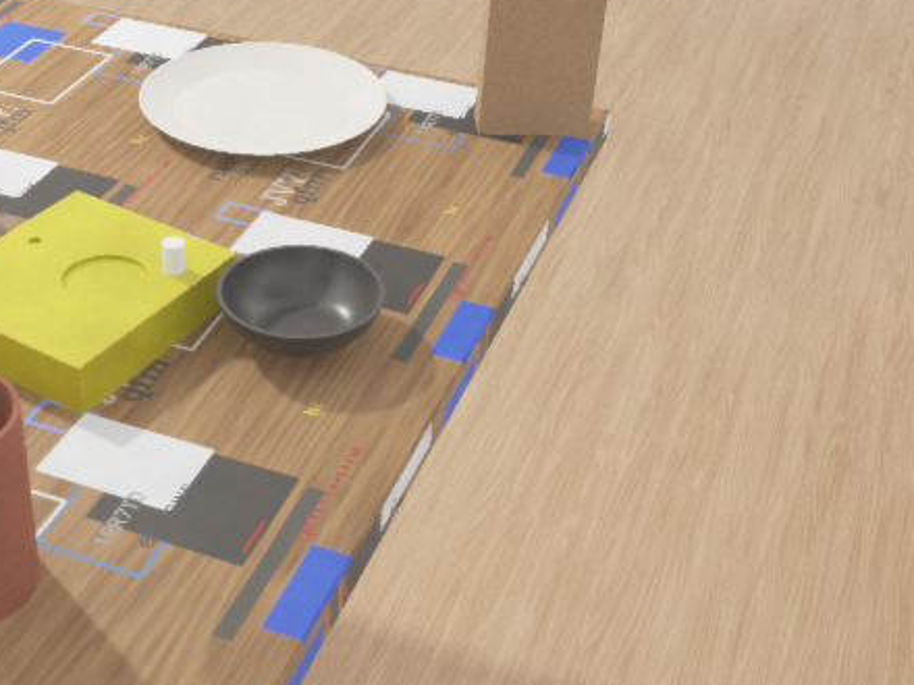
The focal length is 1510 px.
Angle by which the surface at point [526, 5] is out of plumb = 0°
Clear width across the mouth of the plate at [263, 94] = 0.18 m
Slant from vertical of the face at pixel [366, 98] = 66°
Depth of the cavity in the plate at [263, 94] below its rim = 0.01 m
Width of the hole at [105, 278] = 0.05 m
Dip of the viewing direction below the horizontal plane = 36°
